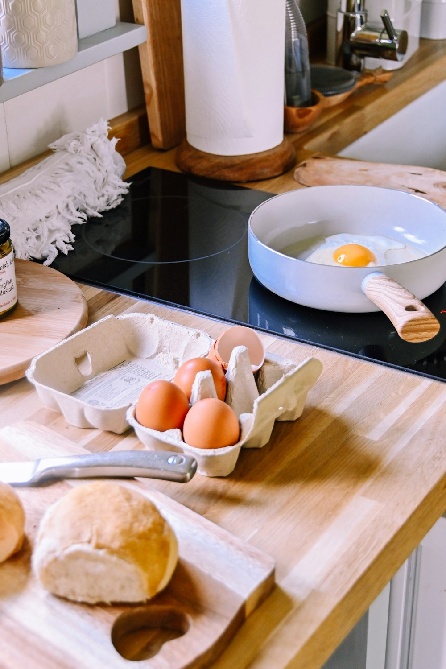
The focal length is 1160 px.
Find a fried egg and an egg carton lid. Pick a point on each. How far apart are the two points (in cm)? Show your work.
Fried egg: pixel (362, 251), depth ~ 108.0 cm
Egg carton lid: pixel (112, 366), depth ~ 99.4 cm
Offset across the image ~ 24.9 cm
Depth offset = 108.0 - 99.4 = 8.6 cm
Straight-line distance = sqrt(offset across the image**2 + depth offset**2) = sqrt(24.9**2 + 8.6**2) = 26.3 cm
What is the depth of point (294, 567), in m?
0.806
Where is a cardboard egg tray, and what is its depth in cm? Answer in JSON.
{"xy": [150, 356], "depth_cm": 100.1}
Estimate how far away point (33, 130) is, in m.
1.302
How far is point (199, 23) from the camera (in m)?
1.287
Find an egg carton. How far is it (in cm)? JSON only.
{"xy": [246, 405], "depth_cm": 91.9}
